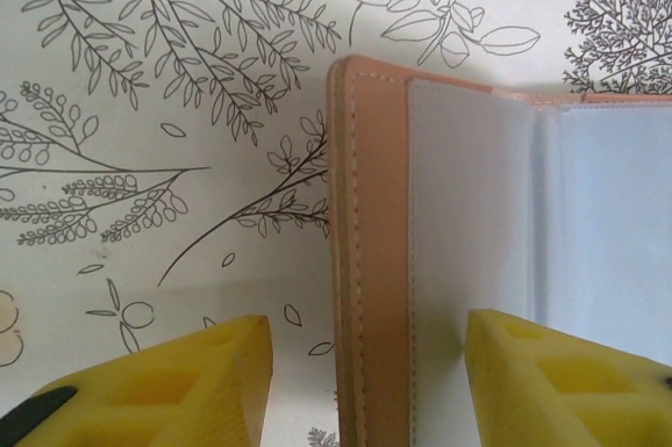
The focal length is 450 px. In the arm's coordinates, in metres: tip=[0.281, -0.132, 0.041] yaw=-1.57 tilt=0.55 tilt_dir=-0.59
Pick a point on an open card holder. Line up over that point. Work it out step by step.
Open card holder: pixel (543, 238)
Spot straight below the gripper: (367, 332)
Error right in the image ≈ 0.062 m
Error up in the image ≈ 0.014 m
Image right, in the arm's axes = (cos(yaw), sin(yaw)) = (cos(-1.57), sin(-1.57)) = (0.001, -1.000)
Image up, in the arm's axes = (-sin(yaw), cos(yaw)) = (1.000, 0.001)
Move = error right * image right + error up * image up = 0.062 * (0.001, -1.000) + 0.014 * (1.000, 0.001) = (0.014, -0.062) m
New position = tip + move = (0.281, -0.132) + (0.014, -0.062) = (0.295, -0.194) m
Length of the move = sqrt(0.014^2 + (-0.062)^2) = 0.064 m
Lined up before moving (within 0.02 m)? 0.064 >= 0.02, so no
